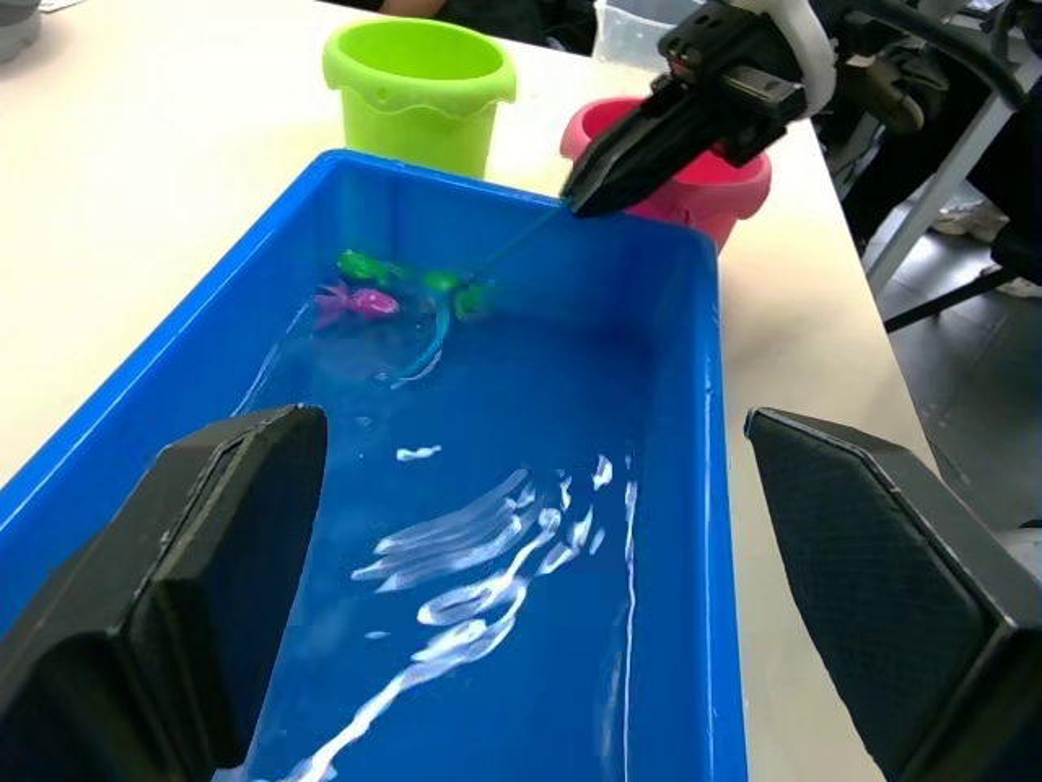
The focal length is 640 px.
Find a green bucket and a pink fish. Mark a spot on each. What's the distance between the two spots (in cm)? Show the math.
Green bucket: pixel (420, 82), depth ≈ 30.6 cm
Pink fish: pixel (334, 300), depth ≈ 31.0 cm
Gap across the image ≈ 11.2 cm
Depth gap = 31.0 − 30.6 = 0.4 cm
Distance = √(gap across the image² + depth gap²) = √(11.2² + 0.4²) = 11.2 cm
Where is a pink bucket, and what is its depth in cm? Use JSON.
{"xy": [713, 194], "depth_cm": 30.6}
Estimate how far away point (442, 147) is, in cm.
32.6
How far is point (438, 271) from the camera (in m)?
0.327
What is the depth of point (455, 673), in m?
0.203
